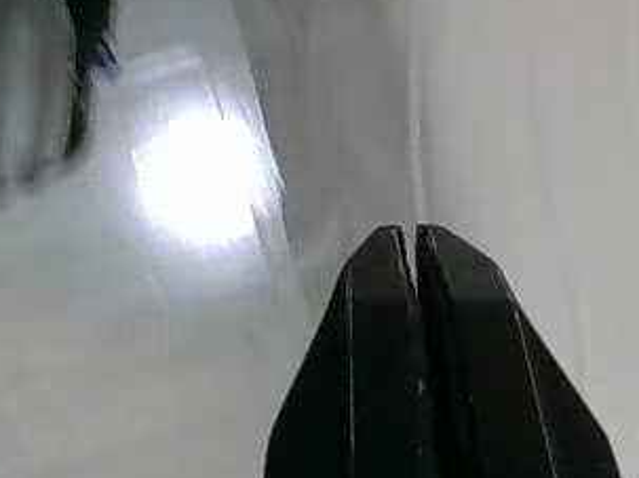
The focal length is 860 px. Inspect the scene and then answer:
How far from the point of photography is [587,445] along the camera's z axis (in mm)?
75

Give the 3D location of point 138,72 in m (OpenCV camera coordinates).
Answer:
(-0.130, -0.121, 0.611)

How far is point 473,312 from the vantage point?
0.084 m

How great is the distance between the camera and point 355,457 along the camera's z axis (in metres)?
0.073

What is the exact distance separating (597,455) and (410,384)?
0.017 meters

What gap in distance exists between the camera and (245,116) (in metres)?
0.636

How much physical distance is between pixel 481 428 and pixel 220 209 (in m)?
0.594

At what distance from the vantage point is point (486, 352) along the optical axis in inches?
3.14

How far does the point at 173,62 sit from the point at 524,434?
575 millimetres

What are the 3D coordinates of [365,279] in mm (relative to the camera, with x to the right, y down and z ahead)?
(5, 4, 92)

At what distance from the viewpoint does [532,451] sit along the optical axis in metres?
0.072

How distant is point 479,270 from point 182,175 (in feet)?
1.867

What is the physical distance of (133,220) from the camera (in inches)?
25.52

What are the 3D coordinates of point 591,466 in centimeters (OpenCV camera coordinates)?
(2.3, 1.9, 7.3)

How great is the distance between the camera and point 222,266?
67.3cm

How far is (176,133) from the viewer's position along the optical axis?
63.5 centimetres
